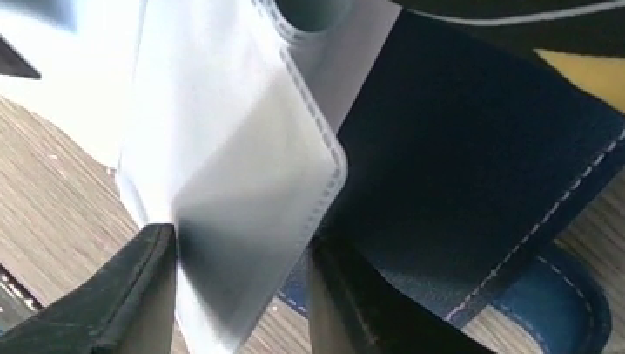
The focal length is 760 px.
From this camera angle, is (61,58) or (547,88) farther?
(61,58)

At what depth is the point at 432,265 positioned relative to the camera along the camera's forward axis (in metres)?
0.143

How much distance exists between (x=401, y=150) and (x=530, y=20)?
0.056m

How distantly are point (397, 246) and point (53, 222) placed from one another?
0.446 ft

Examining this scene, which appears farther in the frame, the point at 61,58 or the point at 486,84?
the point at 61,58

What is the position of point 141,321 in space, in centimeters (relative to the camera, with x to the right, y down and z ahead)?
(-2.3, 1.9, 10.0)

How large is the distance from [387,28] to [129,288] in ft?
0.172

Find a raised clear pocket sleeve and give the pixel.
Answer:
(228,142)

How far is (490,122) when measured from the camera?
115 millimetres

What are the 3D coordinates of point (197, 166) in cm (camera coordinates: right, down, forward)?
(-1.9, -0.2, 12.5)

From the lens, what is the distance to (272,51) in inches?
3.79

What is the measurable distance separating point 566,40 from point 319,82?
0.140 ft

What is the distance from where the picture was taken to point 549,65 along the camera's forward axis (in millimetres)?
76

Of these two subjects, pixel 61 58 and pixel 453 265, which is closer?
pixel 453 265

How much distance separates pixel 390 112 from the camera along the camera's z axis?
0.406 feet

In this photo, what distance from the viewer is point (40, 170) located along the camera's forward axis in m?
0.220

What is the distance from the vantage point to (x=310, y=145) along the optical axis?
9.7 centimetres

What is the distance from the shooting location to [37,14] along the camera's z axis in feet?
0.530
